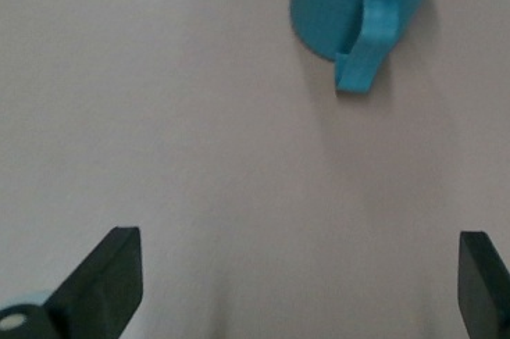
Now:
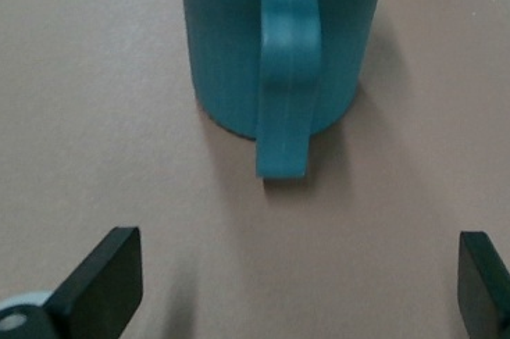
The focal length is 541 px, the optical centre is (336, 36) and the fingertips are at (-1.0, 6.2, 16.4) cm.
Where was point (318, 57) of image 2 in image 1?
[395, 30]
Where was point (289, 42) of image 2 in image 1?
[380, 19]
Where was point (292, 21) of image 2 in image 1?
[382, 4]
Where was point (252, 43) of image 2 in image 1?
[350, 9]
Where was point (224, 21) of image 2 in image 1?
out of view
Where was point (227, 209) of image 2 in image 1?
[312, 106]
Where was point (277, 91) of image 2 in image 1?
[365, 46]
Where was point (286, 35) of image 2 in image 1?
[378, 14]
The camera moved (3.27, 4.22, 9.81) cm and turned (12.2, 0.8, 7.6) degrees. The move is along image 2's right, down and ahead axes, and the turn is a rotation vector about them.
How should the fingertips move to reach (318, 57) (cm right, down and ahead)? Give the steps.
Same point in image 1: (395, 30)
Lens distortion: small
Corrected for the turn = (395, 30) rotated by (-12.2, -0.8, -7.6) degrees = (395, 139)
Shift in y = 139 - 57 = 82 px
Pixels from centre = 139 - 36 = 103 px
Depth = (focal length * move down - pixels from centre * move ahead) / shift = (541 * 4.22 - 103 * 9.81) / 82 = (2283.02 - 1010.43) / 82 = 1272.59 / 82 = 15.5 cm
Right of the camera = (x - centre x) * depth / focal length = (318 - 336) * 15.5 / 541 = -0.5 cm
Down from the camera = (y - centre y) * depth / focal length = (57 - 36) * 15.5 / 541 = 0.6 cm
Offset = (right, down, depth) - fingertips = (-0.5, 0.6, 15.5) - (-1.0, 6.2, 16.4) = (0.5, -5.6, -0.9) cm
Between the fingers? no
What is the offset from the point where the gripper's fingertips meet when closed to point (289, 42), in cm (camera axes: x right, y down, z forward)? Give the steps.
Same point in image 1: (380, 19)
Lens distortion: small
Corrected for the turn = (380, 19) rotated by (-12.2, -0.8, -7.6) degrees = (378, 130)
Shift in x = 378 - 289 = 89 px
Pixels from centre = 378 - 336 = 42 px
Depth = (focal length * move right - pixels from centre * move ahead) / shift = (541 * 3.27 - 42 * 9.81) / 89 = (1769.07 - 412.02) / 89 = 1357.05 / 89 = 15.2 cm
Right of the camera = (x - centre x) * depth / focal length = (289 - 336) * 15.2 / 541 = -1.3 cm
Down from the camera = (y - centre y) * depth / focal length = (42 - 36) * 15.2 / 541 = 0.2 cm
Offset = (right, down, depth) - fingertips = (-1.3, 0.2, 15.2) - (-1.0, 6.2, 16.4) = (-0.3, -6.0, -1.2) cm
Between the fingers? no
